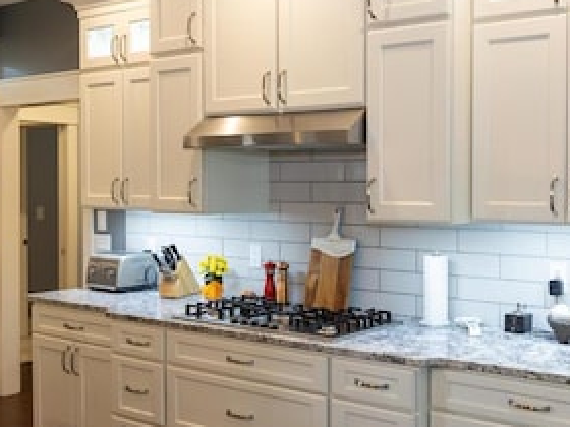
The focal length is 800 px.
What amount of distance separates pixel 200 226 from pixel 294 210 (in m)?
0.69

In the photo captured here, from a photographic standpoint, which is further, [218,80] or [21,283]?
[21,283]

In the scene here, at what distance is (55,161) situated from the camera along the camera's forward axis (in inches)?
274

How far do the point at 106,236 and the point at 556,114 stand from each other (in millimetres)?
3014

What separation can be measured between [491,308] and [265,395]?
994 mm

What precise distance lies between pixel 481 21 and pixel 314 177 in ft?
4.05

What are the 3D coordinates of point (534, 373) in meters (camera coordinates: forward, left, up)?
(2.54, -0.81, -0.52)

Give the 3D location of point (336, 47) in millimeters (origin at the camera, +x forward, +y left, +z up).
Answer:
(3244, -215, 676)

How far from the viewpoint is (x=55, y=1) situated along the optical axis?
5.31 m

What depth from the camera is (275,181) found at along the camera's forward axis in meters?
4.05

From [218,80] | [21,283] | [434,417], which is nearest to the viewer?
[434,417]

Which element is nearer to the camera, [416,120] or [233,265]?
[416,120]

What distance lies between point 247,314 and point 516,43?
161cm

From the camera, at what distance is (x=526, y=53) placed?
2.83 m

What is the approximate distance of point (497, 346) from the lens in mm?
2905

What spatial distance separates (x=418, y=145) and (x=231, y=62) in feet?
3.39

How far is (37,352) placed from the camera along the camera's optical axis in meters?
4.35

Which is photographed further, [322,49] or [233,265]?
[233,265]

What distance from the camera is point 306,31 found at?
131 inches

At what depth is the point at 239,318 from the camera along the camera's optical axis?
138 inches

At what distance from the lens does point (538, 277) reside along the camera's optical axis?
10.3ft

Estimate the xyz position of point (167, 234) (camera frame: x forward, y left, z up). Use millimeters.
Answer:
(4607, 659, -121)

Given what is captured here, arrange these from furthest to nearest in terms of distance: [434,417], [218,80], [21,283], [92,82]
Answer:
[21,283], [92,82], [218,80], [434,417]
